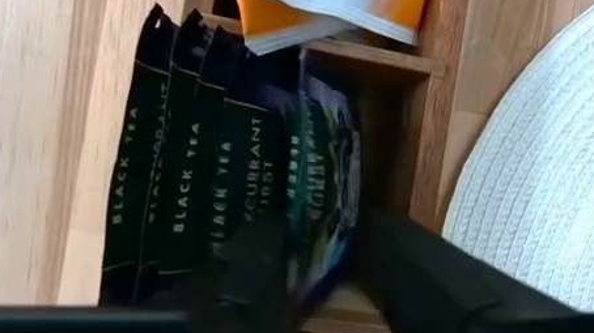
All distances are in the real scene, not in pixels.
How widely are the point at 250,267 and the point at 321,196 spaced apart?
42mm

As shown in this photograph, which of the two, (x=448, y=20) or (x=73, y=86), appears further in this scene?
(x=73, y=86)

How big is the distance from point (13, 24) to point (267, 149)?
117mm

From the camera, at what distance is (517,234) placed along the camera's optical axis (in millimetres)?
173

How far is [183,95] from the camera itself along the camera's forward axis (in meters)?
0.093

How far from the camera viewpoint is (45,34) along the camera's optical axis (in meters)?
0.152

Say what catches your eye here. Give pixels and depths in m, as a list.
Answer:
- sachets (182,161): 0.094 m

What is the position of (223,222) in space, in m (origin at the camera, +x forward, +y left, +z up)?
(0.099, 0.017, -0.013)

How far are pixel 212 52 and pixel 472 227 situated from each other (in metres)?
0.127

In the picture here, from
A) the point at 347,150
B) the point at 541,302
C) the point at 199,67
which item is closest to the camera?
the point at 541,302

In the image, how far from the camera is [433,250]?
3.09 inches

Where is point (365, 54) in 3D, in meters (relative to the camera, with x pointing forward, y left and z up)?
(0.113, -0.019, 0.030)

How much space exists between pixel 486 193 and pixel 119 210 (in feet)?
0.457

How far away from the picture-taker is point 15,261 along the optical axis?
0.504 ft

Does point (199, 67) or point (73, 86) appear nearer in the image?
point (199, 67)

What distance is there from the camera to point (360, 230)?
130 millimetres

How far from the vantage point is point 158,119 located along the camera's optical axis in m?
0.091

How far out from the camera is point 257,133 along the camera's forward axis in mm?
100
